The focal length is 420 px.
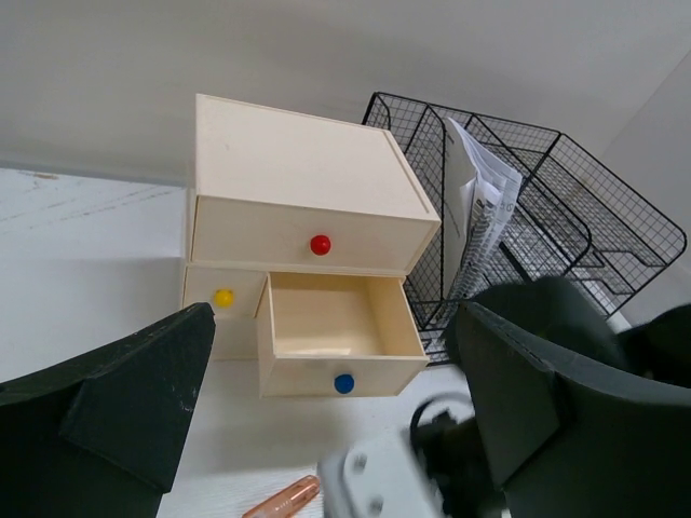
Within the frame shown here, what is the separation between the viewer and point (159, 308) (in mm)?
518

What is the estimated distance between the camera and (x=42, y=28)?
512mm

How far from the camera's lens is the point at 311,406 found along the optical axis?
0.496m

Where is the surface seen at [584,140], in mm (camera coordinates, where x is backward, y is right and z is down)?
(-875, 493, -259)

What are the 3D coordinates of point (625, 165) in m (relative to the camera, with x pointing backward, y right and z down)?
(-0.875, 0.580, -0.208)

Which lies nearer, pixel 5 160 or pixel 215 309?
pixel 215 309

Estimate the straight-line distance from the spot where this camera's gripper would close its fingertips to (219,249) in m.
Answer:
0.247

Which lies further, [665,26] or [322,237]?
[665,26]

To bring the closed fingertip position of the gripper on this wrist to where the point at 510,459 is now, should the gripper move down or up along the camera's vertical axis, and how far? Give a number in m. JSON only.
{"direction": "down", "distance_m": 0.030}

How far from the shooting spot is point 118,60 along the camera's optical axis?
1.823ft

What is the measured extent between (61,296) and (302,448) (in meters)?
0.328

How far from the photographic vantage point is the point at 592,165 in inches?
36.79

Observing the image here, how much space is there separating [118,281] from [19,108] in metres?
0.286

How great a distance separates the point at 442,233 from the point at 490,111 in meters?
0.329

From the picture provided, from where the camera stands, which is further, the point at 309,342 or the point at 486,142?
the point at 486,142

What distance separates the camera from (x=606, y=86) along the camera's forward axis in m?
0.786

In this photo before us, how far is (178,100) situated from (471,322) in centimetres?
61.7

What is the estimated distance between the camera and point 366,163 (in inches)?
17.53

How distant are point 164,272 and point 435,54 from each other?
521 mm

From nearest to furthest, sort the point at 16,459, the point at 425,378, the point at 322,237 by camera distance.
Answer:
the point at 16,459 → the point at 322,237 → the point at 425,378

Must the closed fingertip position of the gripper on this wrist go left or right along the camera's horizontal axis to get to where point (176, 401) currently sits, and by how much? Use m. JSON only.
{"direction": "left", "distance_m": 0.042}

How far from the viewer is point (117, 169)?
66.1 centimetres

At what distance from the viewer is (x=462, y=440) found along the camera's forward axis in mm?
252

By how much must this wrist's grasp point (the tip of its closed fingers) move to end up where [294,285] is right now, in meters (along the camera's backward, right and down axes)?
(-0.342, -0.057, 0.008)

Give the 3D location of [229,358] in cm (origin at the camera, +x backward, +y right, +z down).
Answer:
(-50.0, -14.1, 11.1)

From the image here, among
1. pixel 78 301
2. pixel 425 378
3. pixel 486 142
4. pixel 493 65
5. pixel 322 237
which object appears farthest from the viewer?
pixel 486 142
